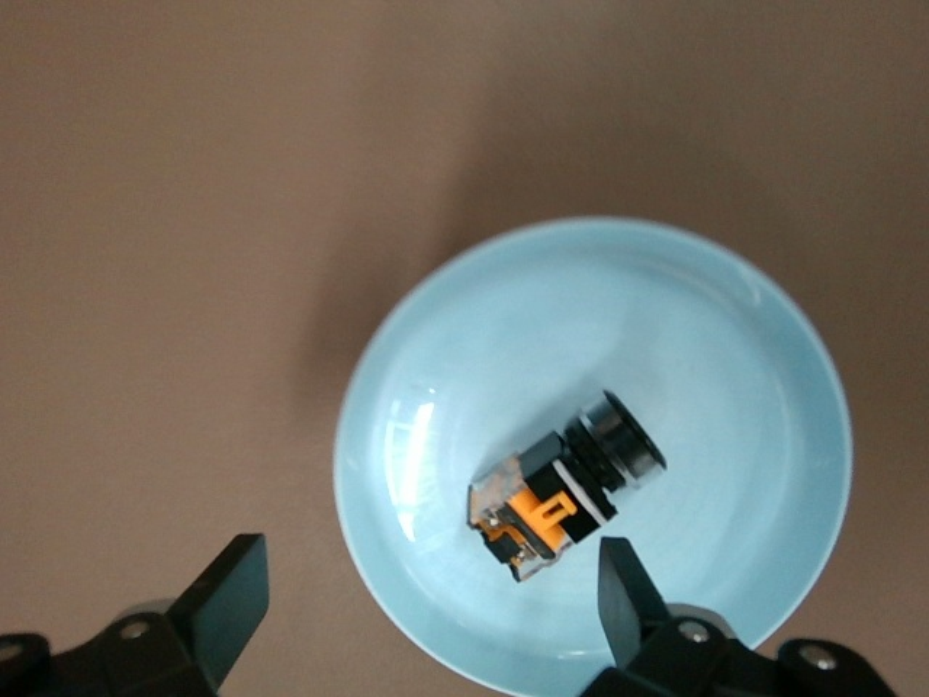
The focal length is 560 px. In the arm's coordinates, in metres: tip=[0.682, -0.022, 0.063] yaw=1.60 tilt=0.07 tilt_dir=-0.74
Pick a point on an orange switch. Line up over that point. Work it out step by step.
Orange switch: at (566, 487)
Where the gripper would land: (450, 489)
Offset right in the picture ≈ 0.041 m
Offset up in the picture ≈ 0.014 m
Picture right, in the arm's axes = (cos(yaw), sin(yaw)) = (cos(1.60), sin(1.60)) = (-0.029, 1.000)
Picture up, in the arm's axes = (-sin(yaw), cos(yaw)) = (-1.000, -0.029)
Move = offset right · picture right + offset up · picture up = 0.041 · (-0.029, 1.000) + 0.014 · (-1.000, -0.029) = (-0.015, 0.041) m
New position = tip + move = (0.682, -0.022) + (-0.015, 0.041) = (0.667, 0.019) m
Length of the move = √((-0.015)² + 0.041²) = 0.044 m
Lined up before the move (within 0.02 m)? 0.044 ≥ 0.02, so no
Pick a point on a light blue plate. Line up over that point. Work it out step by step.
Light blue plate: at (437, 334)
Where the gripper would land: (450, 489)
Offset right in the picture ≈ -0.003 m
Offset up in the picture ≈ 0.063 m
Picture right, in the arm's axes = (cos(yaw), sin(yaw)) = (cos(1.60), sin(1.60)) = (-0.029, 1.000)
Picture up, in the arm's axes = (-sin(yaw), cos(yaw)) = (-1.000, -0.029)
Move = offset right · picture right + offset up · picture up = -0.003 · (-0.029, 1.000) + 0.063 · (-1.000, -0.029) = (-0.063, -0.005) m
New position = tip + move = (0.682, -0.022) + (-0.063, -0.005) = (0.619, -0.027) m
Length of the move = √((-0.063)² + (-0.005)²) = 0.063 m
Lined up before the move (within 0.02 m)? 0.063 ≥ 0.02, so no
